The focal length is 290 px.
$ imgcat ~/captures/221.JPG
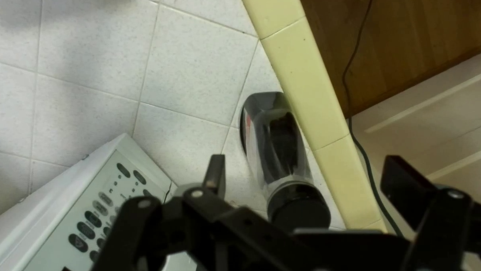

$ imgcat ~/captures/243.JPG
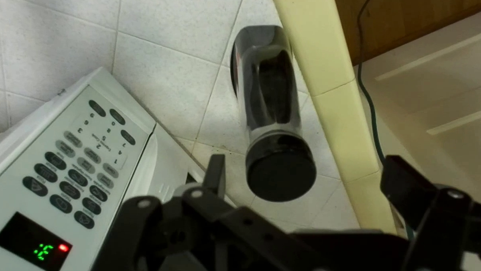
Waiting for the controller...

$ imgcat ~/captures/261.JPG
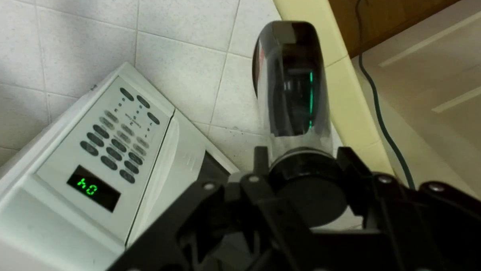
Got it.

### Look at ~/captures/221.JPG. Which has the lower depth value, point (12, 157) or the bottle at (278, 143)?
The bottle at (278, 143).

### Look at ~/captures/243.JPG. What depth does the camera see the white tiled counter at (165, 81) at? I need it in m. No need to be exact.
~0.33 m.

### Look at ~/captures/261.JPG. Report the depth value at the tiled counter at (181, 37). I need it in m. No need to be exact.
~0.35 m.

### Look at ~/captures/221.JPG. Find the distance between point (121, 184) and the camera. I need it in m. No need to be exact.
~0.27 m.

